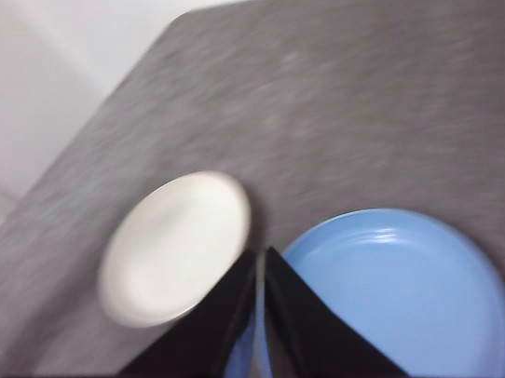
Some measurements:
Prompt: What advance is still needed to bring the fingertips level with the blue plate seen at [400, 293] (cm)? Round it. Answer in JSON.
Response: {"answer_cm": 19}

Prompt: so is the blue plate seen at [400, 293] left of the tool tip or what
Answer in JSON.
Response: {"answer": false}

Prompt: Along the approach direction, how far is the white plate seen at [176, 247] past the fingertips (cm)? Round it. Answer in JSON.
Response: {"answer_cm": 33}

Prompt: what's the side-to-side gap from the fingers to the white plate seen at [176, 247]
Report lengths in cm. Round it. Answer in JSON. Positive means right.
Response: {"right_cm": -10}

